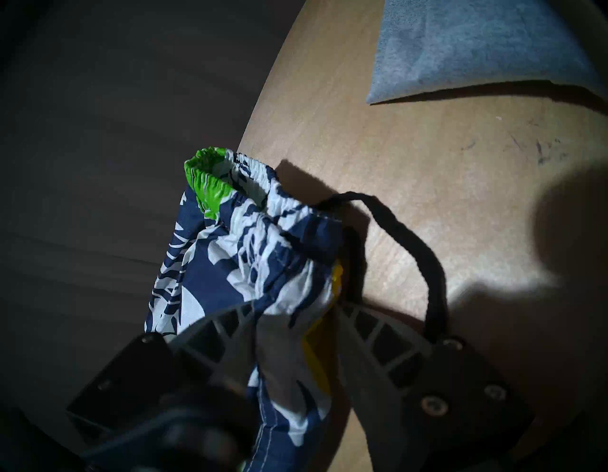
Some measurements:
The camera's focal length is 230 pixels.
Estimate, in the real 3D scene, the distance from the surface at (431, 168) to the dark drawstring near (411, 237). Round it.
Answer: 3 centimeters.
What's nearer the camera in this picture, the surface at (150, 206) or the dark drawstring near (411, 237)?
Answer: The dark drawstring near (411, 237).
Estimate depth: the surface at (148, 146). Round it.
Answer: 65 centimeters.
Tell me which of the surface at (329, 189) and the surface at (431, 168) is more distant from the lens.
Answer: The surface at (329, 189).
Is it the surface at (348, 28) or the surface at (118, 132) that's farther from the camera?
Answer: The surface at (118, 132).
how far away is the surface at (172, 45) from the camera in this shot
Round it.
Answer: 53 centimeters.
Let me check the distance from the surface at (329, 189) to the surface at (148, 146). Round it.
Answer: 74 centimeters.
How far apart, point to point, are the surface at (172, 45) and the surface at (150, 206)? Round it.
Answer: 50 centimeters.
